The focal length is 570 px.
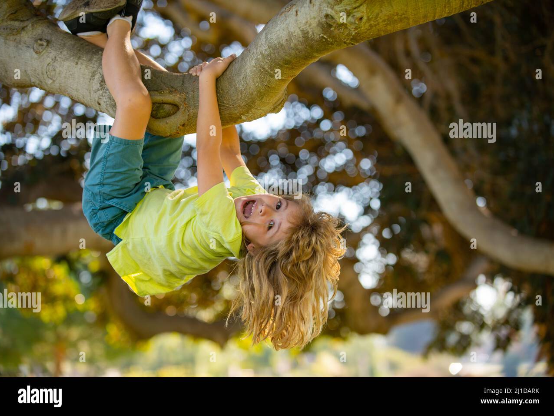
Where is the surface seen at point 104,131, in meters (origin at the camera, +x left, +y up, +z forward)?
(0.78, 0.34, 2.58)

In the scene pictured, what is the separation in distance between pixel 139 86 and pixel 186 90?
190 millimetres

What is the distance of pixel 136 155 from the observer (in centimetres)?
248

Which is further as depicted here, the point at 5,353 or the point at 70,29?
the point at 5,353

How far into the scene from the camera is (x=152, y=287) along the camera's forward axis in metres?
2.83

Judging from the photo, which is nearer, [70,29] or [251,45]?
[251,45]

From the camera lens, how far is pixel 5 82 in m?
2.72

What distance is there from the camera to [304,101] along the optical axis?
716 cm

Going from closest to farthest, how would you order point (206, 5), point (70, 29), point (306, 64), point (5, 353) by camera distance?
point (306, 64) < point (70, 29) < point (206, 5) < point (5, 353)

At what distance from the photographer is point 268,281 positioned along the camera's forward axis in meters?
2.69

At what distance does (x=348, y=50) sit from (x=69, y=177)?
134 inches

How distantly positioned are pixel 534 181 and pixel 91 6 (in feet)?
14.3

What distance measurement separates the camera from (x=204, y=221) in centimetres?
248

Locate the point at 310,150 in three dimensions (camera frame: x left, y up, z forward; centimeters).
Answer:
(-43, 72, 721)

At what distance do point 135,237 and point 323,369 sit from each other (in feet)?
74.3

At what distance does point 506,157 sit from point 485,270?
1846 millimetres

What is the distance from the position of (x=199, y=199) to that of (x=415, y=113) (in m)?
3.19

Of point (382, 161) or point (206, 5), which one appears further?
point (382, 161)

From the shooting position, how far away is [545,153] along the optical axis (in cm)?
522

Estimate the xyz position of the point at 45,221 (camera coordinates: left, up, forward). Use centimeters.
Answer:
(221, -13, 546)

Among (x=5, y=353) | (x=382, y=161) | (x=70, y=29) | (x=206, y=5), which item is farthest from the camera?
(x=5, y=353)

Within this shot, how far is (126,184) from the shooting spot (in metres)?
2.61

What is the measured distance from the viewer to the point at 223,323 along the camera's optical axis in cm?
800
